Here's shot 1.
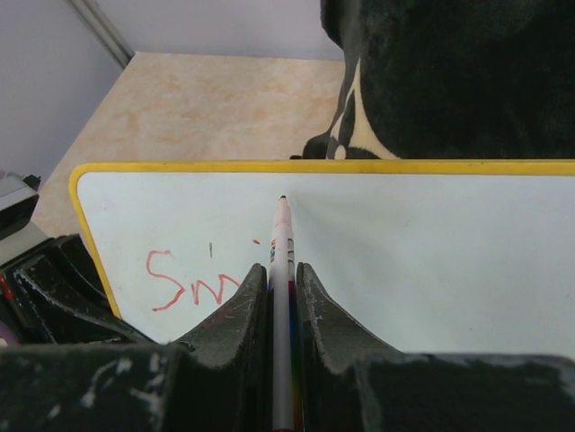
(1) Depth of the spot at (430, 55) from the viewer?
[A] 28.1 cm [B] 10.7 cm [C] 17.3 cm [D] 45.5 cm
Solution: A
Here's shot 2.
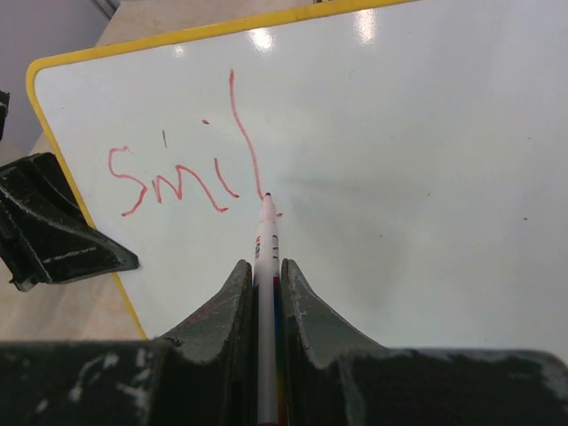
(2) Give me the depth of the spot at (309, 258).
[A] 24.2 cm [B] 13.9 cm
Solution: A
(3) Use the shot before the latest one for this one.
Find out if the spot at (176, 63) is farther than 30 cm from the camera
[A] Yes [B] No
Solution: A
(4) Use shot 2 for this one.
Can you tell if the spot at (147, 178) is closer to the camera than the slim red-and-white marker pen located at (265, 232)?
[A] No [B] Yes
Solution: A
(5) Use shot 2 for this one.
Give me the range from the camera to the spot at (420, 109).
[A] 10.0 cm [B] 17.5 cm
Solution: B
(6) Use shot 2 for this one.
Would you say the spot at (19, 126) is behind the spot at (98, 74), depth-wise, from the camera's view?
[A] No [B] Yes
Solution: B
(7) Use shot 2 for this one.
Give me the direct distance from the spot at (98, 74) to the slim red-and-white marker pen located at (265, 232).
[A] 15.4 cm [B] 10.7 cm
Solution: A
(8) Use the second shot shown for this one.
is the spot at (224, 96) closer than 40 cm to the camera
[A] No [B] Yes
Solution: B
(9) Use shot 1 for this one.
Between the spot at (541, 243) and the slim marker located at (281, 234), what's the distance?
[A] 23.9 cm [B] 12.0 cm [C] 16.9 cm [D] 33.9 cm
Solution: B
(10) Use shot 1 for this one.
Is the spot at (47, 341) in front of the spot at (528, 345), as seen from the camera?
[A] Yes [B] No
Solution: B
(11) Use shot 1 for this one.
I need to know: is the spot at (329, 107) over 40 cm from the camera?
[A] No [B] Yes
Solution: B
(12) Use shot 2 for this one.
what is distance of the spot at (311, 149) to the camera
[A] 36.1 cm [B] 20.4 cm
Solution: B
